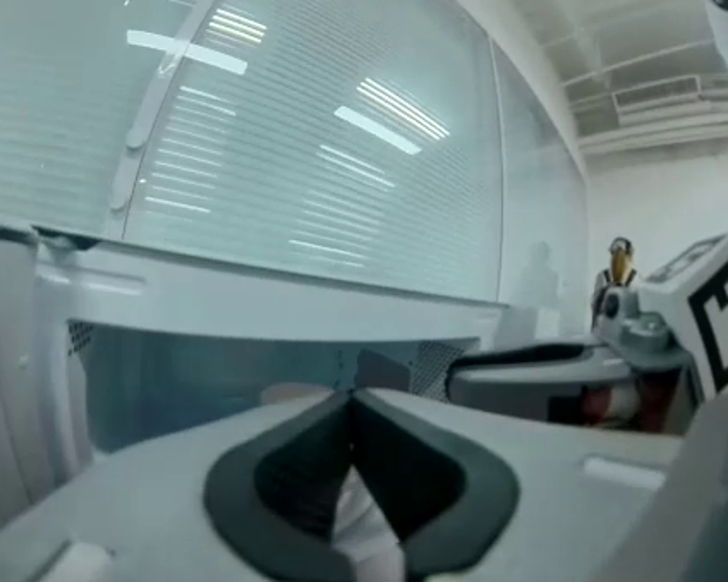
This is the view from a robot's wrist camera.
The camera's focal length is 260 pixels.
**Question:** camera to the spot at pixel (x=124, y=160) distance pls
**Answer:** It's 257 mm away.

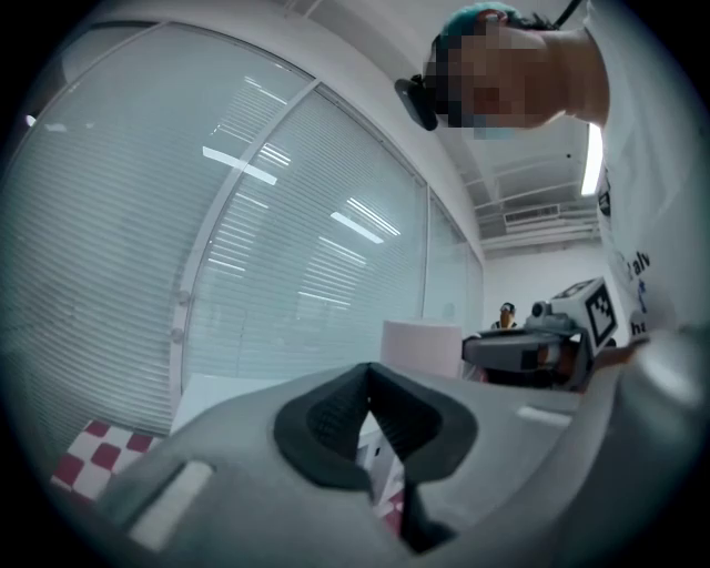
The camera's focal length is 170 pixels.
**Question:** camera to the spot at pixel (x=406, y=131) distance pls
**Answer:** It's 1242 mm away.

